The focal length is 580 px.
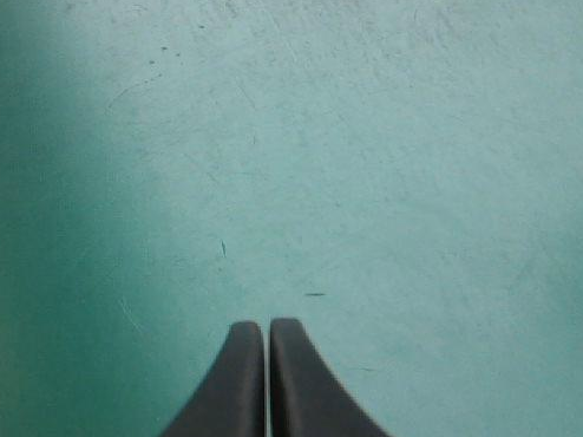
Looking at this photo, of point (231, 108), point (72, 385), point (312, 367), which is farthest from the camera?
point (231, 108)

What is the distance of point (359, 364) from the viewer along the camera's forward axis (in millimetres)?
262

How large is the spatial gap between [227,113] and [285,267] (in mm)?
104

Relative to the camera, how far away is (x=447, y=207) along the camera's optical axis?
303mm

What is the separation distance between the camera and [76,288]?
0.278 m

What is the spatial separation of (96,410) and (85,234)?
89 mm

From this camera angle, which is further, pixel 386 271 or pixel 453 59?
pixel 453 59

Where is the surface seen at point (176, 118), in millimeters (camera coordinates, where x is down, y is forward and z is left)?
(-58, 333, 66)

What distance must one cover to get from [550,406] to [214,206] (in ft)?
0.583

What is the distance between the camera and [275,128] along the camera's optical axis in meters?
0.330

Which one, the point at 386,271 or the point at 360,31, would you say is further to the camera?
the point at 360,31

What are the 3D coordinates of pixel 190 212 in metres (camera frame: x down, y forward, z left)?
(-0.003, 0.301, 0.053)

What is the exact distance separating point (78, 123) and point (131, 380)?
0.156 metres

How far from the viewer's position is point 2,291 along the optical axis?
0.277 metres

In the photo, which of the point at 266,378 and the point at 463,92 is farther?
the point at 463,92

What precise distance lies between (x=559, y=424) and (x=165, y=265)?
186mm

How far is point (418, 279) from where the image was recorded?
28.3cm

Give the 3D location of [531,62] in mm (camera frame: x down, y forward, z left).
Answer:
(-93, 356, -142)

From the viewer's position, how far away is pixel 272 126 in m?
0.330

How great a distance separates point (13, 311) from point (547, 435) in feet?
0.790

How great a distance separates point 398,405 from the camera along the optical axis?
0.830ft

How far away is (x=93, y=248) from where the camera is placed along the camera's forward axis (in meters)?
0.290

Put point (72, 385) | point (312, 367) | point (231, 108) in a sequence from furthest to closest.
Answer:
1. point (231, 108)
2. point (72, 385)
3. point (312, 367)
